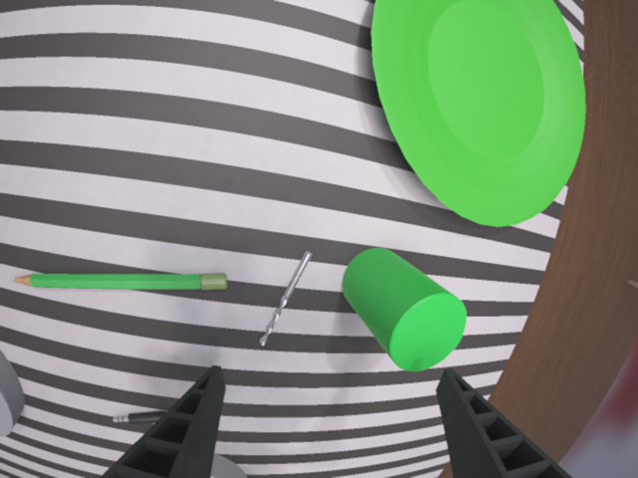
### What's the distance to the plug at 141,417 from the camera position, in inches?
It's 6.6 in away.

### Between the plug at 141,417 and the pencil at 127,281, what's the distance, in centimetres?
It's about 10.2 cm.

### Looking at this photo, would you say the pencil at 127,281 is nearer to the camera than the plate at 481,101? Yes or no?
Yes

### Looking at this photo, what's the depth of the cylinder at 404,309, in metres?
Maybe 0.124 m.

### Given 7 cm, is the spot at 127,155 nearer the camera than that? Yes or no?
No

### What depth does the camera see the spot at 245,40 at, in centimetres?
Somewhere near 13.4 cm.

